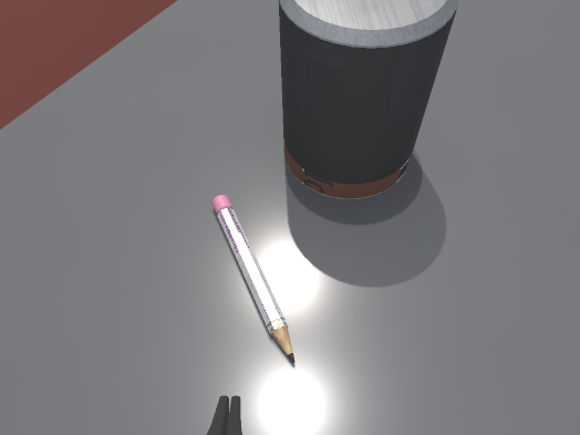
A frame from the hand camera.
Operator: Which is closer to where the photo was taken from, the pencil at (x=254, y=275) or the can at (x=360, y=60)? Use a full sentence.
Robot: The nearer to the camera, of the pencil at (x=254, y=275) and the can at (x=360, y=60), is the can.
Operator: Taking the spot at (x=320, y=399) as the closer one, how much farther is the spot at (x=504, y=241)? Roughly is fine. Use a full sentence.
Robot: The distance from the camera to the spot at (x=504, y=241) exceeds that to the spot at (x=320, y=399) by 41 mm.
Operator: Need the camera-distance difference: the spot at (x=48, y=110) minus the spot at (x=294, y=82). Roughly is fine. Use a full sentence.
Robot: The additional distance from the camera to the spot at (x=48, y=110), beyond the spot at (x=294, y=82), is 98 mm.
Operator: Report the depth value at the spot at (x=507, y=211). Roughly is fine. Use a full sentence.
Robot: From where the picture was taken, the spot at (x=507, y=211) is about 265 mm away.
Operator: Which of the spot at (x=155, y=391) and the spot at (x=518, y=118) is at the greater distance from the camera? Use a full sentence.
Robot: Of the pair the spot at (x=155, y=391) and the spot at (x=518, y=118), the one farther out is the spot at (x=518, y=118).
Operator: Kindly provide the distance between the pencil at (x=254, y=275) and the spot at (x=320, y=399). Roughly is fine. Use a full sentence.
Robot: A string stretched from the pencil at (x=254, y=275) to the spot at (x=320, y=399) would measure 64 mm.
